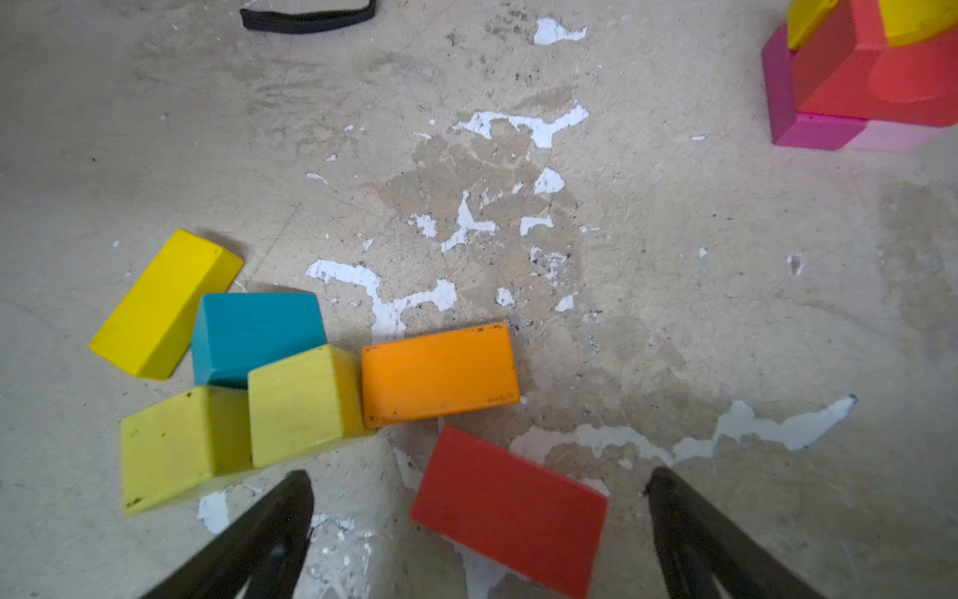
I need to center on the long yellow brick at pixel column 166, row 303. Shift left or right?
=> left
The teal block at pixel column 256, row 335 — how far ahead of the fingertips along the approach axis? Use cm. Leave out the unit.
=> 5.0
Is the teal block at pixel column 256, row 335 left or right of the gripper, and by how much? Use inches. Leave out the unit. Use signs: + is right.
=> -3.3
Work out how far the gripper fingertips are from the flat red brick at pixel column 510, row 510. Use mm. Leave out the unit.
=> 24
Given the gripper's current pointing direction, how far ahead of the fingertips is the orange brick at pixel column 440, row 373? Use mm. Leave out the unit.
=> 38
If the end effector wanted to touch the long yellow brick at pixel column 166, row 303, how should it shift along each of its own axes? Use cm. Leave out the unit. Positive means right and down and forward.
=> (-12.9, -2.2, 6.5)
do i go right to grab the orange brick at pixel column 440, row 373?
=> no
